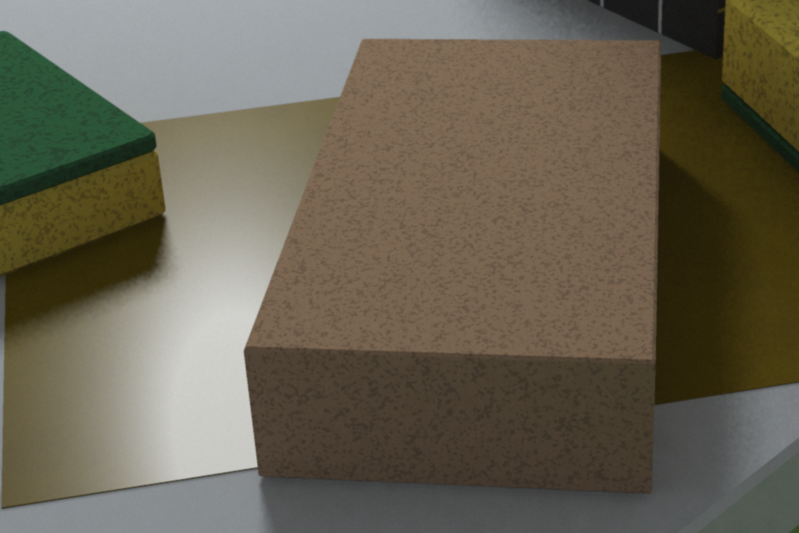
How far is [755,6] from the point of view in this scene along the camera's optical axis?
0.568 metres

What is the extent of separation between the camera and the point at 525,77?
532mm

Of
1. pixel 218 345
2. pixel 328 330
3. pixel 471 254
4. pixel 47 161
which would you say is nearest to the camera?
pixel 328 330

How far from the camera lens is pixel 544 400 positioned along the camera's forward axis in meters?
0.406

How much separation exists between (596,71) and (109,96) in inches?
7.71

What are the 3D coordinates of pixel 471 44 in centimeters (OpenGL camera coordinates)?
(2.3, 7.2, -55.6)

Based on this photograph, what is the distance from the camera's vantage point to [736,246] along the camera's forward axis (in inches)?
20.28

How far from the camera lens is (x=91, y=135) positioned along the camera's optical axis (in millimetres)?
536

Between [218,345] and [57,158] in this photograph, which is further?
[57,158]

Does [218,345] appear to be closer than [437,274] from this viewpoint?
No

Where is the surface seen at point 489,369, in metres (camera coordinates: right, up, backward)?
(0.021, -0.024, -0.404)

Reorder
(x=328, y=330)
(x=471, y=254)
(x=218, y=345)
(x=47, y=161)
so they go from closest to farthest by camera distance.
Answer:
(x=328, y=330) → (x=471, y=254) → (x=218, y=345) → (x=47, y=161)

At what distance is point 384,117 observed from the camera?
51.3 centimetres

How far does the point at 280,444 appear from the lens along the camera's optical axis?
0.424 metres

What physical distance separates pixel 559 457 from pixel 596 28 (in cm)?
28.5

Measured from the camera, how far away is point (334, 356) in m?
0.408

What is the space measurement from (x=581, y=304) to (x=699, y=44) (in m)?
0.243

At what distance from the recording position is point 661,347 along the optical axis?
47.1 cm

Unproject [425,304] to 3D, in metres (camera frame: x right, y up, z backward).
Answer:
(0.007, -0.009, -0.422)

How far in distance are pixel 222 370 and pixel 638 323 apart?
125mm

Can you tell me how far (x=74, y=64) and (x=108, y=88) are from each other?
29 millimetres

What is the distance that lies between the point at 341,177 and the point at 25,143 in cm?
11.4
